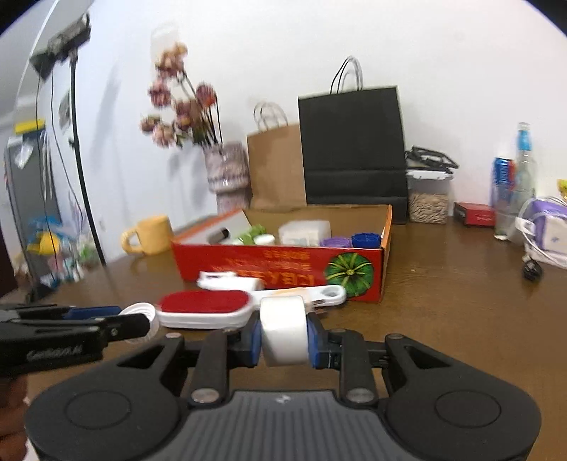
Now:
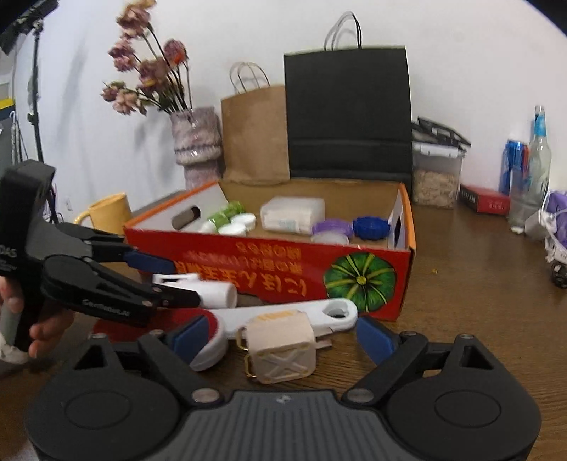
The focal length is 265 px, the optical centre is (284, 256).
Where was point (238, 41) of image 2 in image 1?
[258, 83]
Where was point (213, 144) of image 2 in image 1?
[241, 174]
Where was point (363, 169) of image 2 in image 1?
[366, 195]
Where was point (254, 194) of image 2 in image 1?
[273, 219]
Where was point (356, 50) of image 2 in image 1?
[356, 92]
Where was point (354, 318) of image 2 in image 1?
[343, 297]
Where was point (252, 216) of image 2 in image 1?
[271, 237]
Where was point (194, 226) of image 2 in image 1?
[227, 242]
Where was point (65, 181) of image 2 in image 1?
[99, 201]
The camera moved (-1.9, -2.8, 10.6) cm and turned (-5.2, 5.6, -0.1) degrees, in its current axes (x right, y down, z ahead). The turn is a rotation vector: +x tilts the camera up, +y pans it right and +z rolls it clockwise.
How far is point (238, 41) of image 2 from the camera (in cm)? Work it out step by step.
Same point in image 1: (258, 83)
Lens distortion: too large to triangulate
Depth by eye ≈ 52.2 cm
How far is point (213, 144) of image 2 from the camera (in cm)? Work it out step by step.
Same point in image 1: (241, 174)
Lens distortion: too large to triangulate
Depth by eye ≈ 62.3 cm
